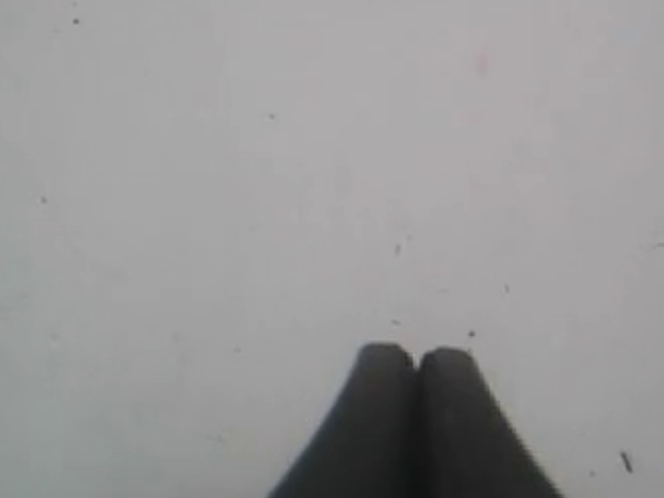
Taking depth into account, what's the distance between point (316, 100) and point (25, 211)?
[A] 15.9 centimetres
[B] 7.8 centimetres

[B]

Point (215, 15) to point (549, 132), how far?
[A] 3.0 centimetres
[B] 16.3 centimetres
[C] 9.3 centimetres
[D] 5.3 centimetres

[C]

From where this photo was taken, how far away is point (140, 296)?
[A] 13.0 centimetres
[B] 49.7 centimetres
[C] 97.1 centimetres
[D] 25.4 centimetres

[D]

